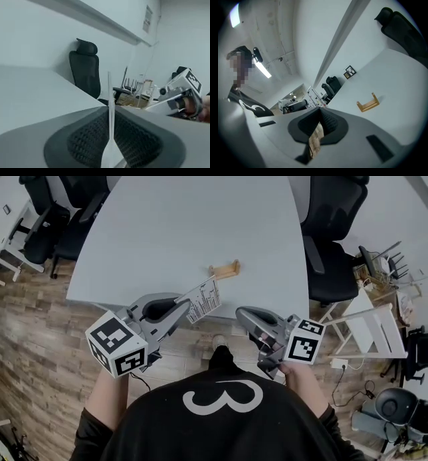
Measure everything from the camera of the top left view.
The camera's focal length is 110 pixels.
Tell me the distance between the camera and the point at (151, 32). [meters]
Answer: 2.235m
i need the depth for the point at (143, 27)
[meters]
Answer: 1.873m
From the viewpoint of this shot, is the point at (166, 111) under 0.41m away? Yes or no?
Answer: yes
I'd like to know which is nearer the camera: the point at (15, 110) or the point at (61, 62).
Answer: the point at (15, 110)
